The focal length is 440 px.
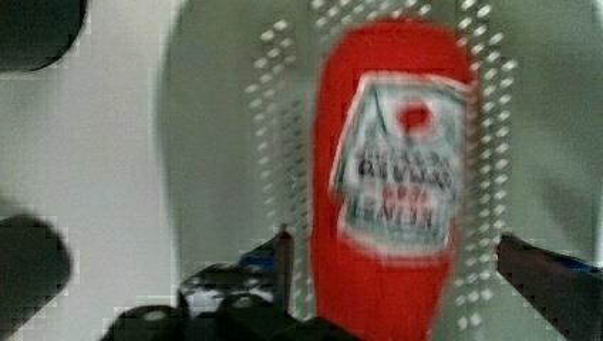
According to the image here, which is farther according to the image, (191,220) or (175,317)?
(191,220)

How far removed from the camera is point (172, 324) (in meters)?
0.093

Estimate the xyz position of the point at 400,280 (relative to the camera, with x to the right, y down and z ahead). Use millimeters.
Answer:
(39, 49, 187)

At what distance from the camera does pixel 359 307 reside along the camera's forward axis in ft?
0.618

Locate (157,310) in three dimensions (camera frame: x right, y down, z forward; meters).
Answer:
(-0.034, 0.032, 0.099)

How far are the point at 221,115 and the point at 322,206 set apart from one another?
0.073m

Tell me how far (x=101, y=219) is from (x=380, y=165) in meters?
0.153

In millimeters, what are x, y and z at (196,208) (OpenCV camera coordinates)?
(-58, 22, 228)

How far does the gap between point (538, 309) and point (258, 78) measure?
162mm

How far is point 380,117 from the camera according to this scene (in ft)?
0.632

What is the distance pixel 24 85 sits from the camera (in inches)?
9.39

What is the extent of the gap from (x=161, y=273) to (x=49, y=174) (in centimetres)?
8.1

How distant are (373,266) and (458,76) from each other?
0.306 ft

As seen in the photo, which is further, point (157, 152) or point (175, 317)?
point (157, 152)

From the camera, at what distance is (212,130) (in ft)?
0.747

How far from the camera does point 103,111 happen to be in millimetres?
240

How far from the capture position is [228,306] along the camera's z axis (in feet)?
0.349

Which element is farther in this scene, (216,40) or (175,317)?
(216,40)

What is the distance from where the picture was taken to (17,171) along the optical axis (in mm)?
235

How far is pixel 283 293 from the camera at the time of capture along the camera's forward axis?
0.116 m
